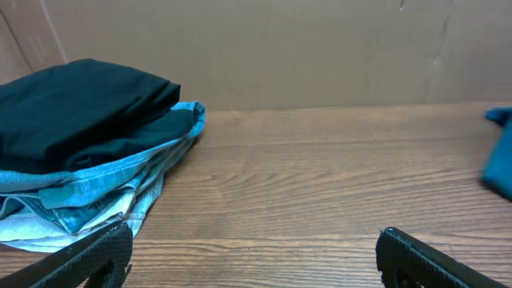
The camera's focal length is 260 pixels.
to get centred horizontally in the frame, the blue fabric located at (497, 177) needs to go left.
Relative to the black garment located at (78, 104), the blue fabric located at (497, 177) is on the right in the image.
In image terms, the vertical direction the blue fabric located at (497, 177) must move to reach the black garment located at (78, 104) is up.
